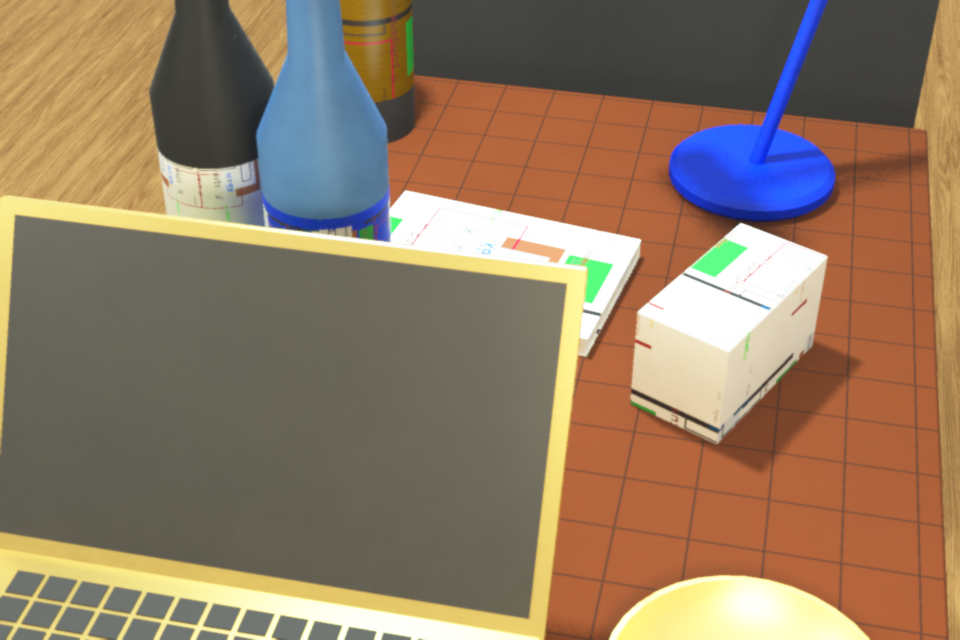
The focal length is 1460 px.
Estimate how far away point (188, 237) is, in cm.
78.1
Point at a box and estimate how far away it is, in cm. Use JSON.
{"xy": [726, 331], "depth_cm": 88.4}
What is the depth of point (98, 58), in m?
3.118
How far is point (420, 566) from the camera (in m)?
0.779
